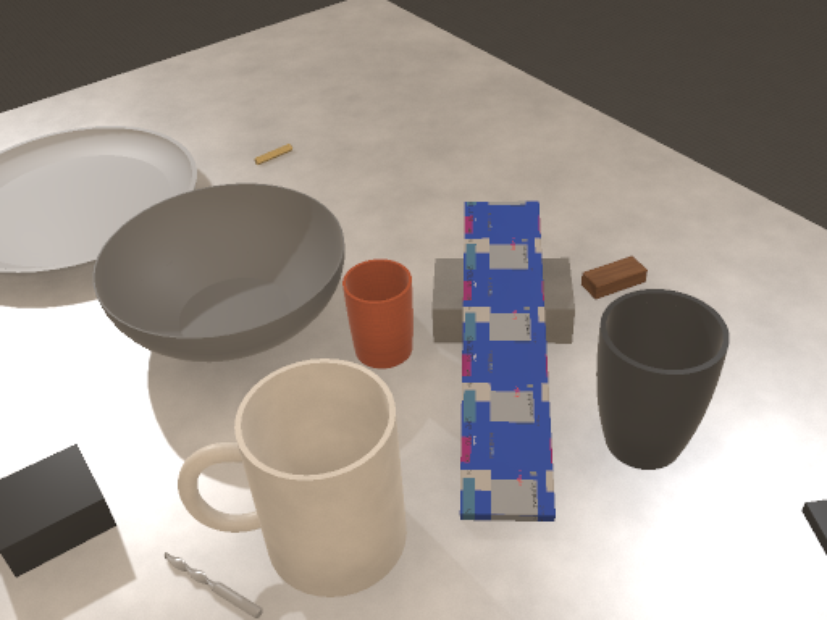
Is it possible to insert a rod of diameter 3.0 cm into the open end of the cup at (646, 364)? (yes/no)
yes
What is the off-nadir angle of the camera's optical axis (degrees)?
approximately 49°
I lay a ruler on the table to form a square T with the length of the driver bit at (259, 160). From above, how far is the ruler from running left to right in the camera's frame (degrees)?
approximately 54°
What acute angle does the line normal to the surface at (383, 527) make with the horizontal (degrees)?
approximately 0°
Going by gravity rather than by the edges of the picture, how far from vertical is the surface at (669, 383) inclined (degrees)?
approximately 0°
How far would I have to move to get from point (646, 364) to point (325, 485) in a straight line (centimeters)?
approximately 22.8 cm
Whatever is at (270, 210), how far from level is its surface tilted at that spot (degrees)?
approximately 66°
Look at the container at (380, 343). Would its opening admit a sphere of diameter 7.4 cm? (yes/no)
no
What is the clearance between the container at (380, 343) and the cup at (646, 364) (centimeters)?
approximately 12.9 cm
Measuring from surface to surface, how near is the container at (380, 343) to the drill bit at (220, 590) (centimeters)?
approximately 17.7 cm
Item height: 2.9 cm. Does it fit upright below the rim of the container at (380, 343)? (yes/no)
yes
